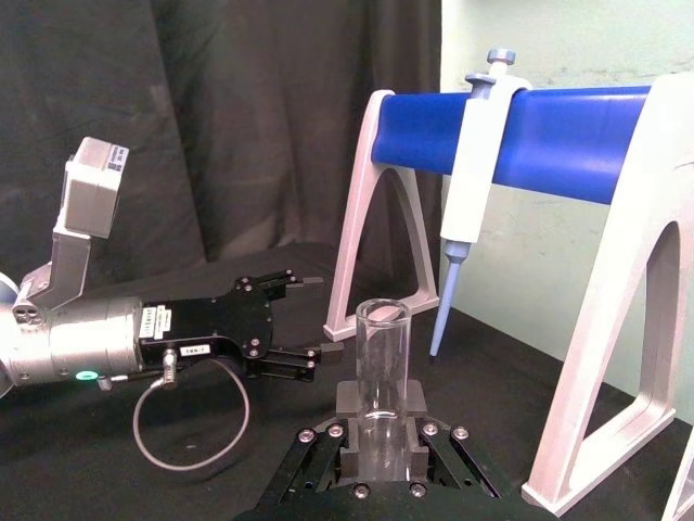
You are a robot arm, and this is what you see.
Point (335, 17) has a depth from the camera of 72.1 centimetres.
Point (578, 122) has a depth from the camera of 27.0 centimetres.
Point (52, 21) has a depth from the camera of 54.0 centimetres.
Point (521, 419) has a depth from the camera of 39.1 centimetres.
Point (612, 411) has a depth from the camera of 38.6 centimetres.
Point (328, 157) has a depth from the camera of 80.1 centimetres.
